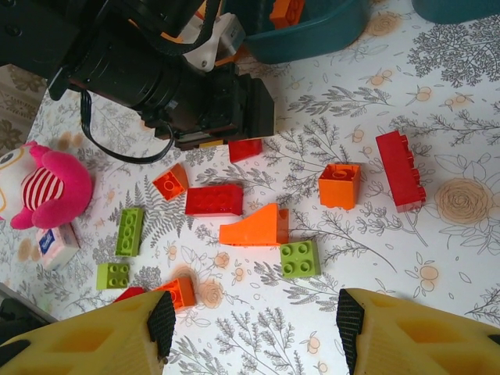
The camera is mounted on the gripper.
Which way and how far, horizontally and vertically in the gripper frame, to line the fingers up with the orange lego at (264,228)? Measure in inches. right 0.5 / down 3.4
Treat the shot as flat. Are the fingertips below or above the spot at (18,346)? above
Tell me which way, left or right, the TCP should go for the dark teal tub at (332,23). right
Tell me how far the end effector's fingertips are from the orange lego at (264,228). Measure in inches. 7.8
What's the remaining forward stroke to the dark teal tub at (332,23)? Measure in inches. 10.0
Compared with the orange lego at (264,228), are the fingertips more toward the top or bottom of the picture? bottom
